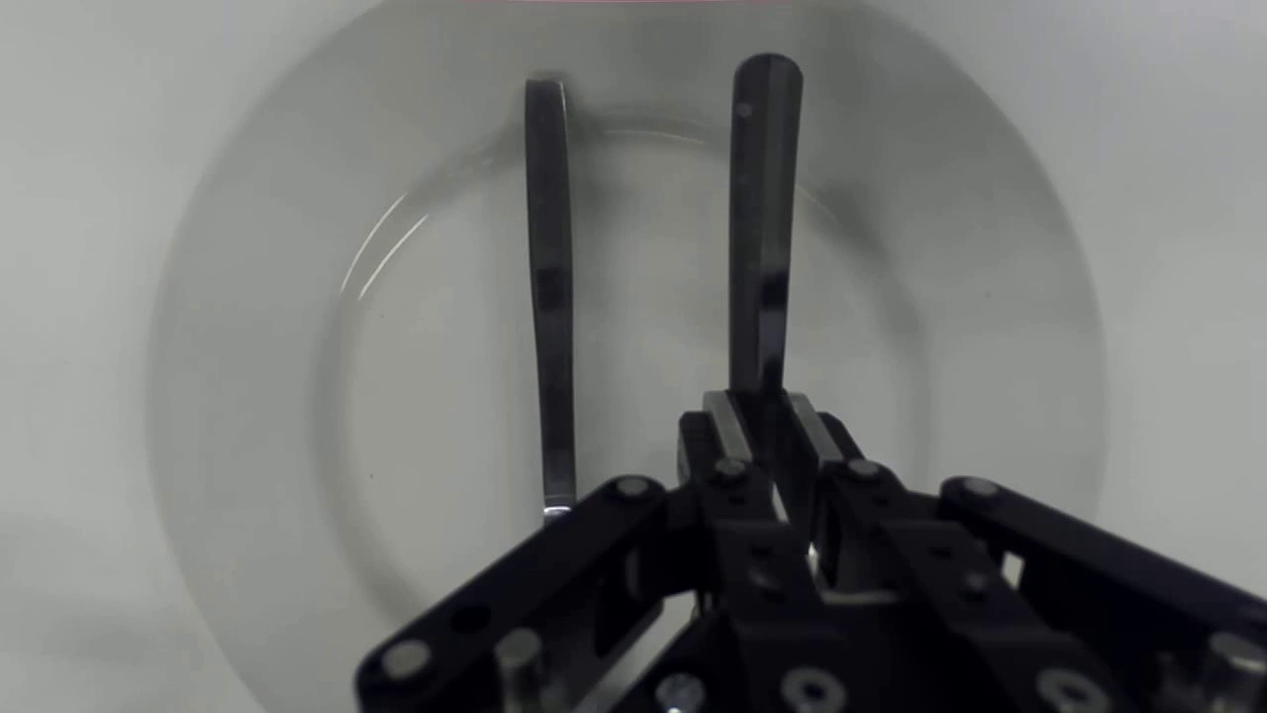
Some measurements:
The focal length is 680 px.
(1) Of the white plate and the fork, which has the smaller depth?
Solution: The fork.
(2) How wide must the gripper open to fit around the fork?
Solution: 0.6 inches.
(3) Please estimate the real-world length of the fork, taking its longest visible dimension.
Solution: 3.1 inches.
